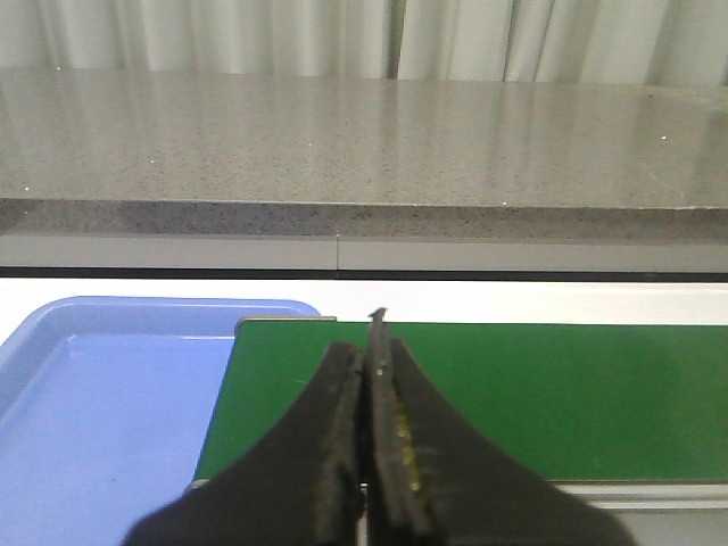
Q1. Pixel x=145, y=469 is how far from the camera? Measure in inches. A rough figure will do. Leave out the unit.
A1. 15

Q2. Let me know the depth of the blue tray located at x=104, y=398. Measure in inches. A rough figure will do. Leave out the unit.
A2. 18

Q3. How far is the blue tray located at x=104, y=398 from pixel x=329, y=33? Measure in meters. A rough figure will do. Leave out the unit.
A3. 0.82

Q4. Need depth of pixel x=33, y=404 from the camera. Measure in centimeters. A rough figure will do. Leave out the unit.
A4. 45

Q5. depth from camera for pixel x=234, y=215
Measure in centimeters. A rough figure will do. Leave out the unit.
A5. 58

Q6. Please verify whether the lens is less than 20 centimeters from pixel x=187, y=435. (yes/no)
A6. No

